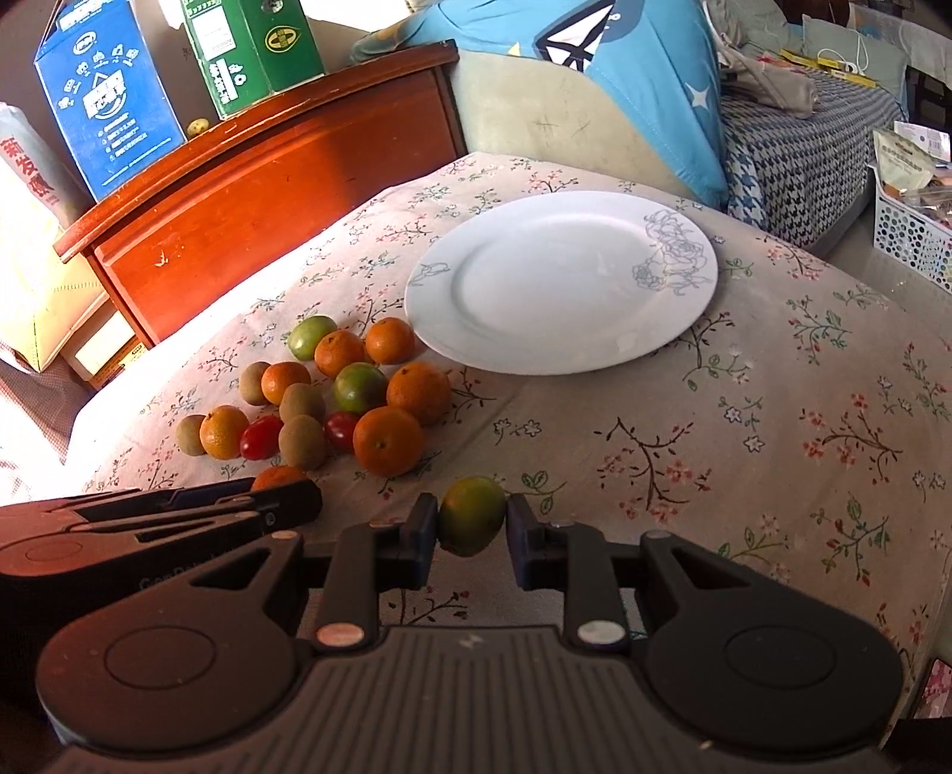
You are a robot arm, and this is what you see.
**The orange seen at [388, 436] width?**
Somewhere near 0.033 meters.

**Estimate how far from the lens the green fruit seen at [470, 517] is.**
I'd estimate 0.127 meters.

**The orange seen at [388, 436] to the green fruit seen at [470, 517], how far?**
Approximately 0.078 meters.

